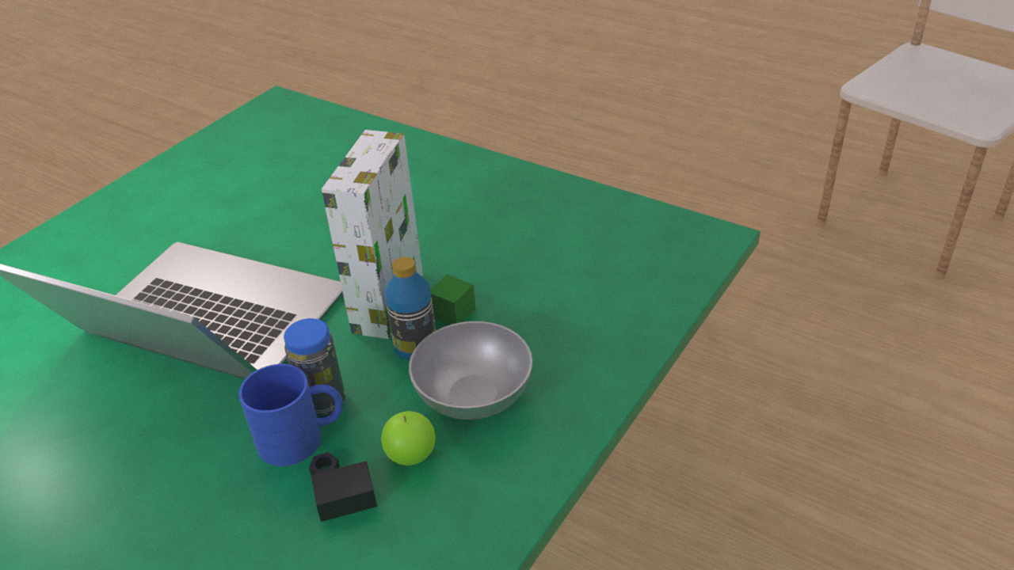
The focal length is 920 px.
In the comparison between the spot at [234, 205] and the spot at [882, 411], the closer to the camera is the spot at [234, 205].
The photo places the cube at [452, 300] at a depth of 133 cm.
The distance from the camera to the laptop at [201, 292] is 142 cm.
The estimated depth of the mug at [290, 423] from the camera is 112 cm.
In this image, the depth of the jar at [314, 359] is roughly 116 cm.
